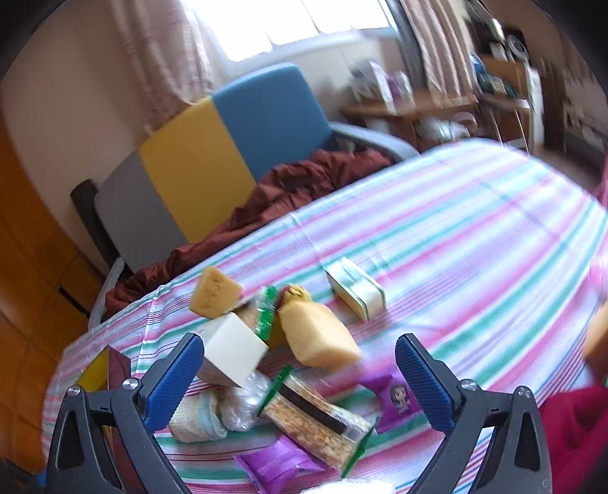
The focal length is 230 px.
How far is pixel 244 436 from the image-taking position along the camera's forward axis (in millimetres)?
190

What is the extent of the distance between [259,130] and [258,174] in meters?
0.181

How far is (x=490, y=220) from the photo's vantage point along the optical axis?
252 mm

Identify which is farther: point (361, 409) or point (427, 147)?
point (427, 147)

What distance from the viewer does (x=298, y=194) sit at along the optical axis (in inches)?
22.33

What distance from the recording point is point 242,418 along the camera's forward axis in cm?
18.4

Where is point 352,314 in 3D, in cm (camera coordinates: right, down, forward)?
(6.0, 5.6, 25.5)

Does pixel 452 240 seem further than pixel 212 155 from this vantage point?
No

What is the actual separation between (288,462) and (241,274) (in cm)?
28.9

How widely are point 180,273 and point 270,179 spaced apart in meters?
0.320

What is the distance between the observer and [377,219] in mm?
346

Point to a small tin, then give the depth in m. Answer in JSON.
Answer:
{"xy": [355, 291], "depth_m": 0.239}

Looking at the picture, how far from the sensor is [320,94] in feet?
3.266

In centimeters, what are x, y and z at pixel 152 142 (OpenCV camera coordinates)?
(-60.6, -50.7, 72.5)

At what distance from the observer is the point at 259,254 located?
394 mm

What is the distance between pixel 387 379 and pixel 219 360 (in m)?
0.142

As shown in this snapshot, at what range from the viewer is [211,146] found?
0.777 meters

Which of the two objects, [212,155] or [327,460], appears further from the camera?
[212,155]
